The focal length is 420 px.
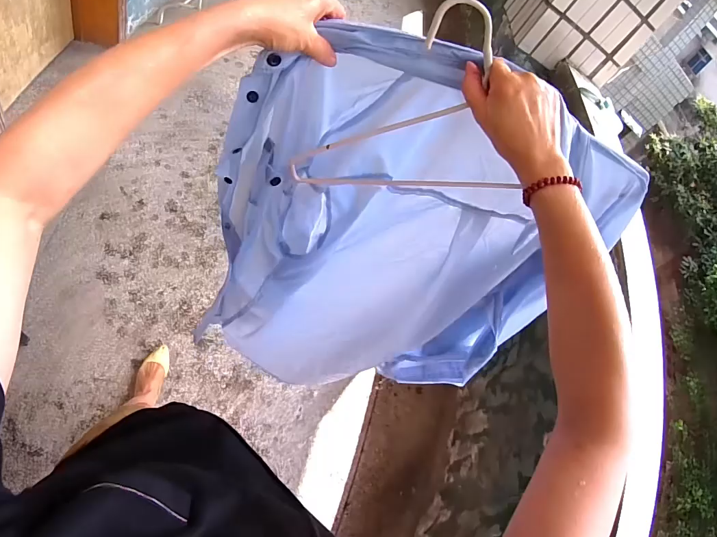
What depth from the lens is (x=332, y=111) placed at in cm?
43.3

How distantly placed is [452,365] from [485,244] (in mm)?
252

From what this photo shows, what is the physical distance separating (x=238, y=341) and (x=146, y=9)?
1928mm

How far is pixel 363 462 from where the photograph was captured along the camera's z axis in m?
1.43

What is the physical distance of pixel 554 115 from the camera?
32.8 centimetres

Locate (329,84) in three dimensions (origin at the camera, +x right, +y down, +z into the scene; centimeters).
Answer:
(-2.1, -18.5, 39.7)

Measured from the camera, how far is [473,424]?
1463 mm

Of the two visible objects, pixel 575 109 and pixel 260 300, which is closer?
pixel 260 300

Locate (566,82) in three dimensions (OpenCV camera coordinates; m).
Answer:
(0.866, -0.720, 1.411)

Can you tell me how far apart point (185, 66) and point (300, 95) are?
0.16m

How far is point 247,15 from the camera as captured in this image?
0.845 feet

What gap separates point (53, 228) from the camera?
1.19m

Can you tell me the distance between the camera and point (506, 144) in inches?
13.34

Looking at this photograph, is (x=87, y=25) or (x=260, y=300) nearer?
(x=260, y=300)

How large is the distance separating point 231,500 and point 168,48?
32.0 cm

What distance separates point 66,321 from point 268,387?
2.412 ft

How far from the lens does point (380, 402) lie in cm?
154.3

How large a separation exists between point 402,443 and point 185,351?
34.88 inches

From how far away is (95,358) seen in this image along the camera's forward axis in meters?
1.14

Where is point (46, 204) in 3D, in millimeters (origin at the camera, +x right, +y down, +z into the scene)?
(-180, -42, 197)
